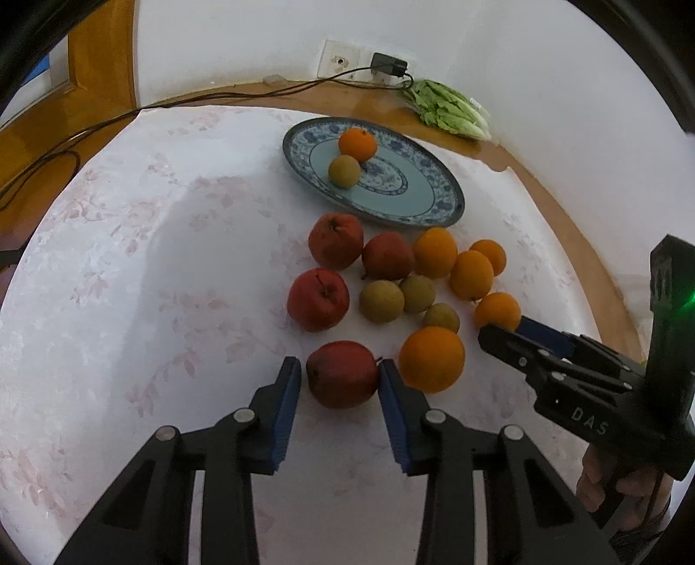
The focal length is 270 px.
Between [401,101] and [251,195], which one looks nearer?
[251,195]

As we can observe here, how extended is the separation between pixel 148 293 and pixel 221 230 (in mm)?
61

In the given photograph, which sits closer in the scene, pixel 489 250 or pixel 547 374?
pixel 547 374

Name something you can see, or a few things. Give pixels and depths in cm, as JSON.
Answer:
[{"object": "red apple", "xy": [342, 374], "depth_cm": 10.3}, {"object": "wooden bench", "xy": [543, 191], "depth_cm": 44.2}]

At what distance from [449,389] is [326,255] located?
107 mm

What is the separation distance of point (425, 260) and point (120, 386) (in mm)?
193

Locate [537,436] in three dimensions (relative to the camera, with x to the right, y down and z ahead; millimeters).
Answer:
(154, 107, 141)

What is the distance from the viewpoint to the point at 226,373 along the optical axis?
0.385 ft

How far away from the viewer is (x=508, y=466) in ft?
0.17

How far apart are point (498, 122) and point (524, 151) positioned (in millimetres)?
99

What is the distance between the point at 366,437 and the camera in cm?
11.9

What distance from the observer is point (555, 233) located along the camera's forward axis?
338 millimetres

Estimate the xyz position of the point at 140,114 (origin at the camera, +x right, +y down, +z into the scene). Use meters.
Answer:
(-0.265, -0.247, 0.223)

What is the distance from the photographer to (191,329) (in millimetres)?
122

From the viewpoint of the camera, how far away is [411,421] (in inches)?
3.00

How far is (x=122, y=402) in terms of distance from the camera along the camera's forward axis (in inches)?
3.64

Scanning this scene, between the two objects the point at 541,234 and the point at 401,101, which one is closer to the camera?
the point at 541,234

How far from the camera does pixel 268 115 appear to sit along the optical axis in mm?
265
